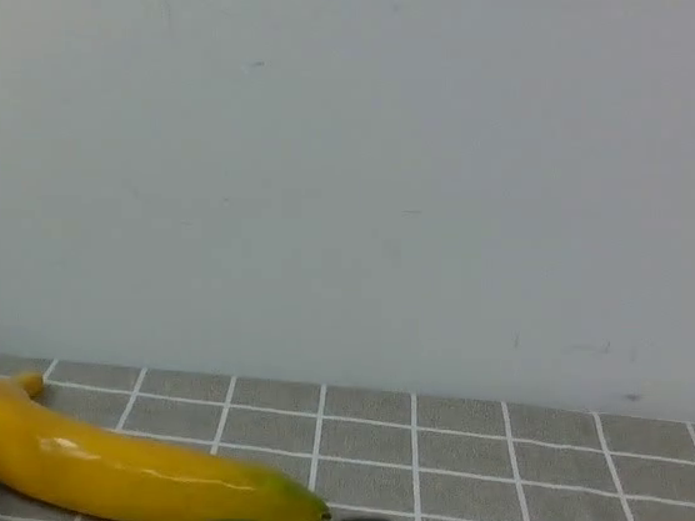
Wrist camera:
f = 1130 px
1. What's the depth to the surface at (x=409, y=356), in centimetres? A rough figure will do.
61
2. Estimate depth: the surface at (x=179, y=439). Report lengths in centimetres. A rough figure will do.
54
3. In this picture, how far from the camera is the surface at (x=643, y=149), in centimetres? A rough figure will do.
57
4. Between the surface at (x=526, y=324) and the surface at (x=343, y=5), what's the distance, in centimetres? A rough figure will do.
19
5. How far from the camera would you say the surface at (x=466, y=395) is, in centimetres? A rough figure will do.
62
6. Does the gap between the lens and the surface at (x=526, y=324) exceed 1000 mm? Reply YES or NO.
NO
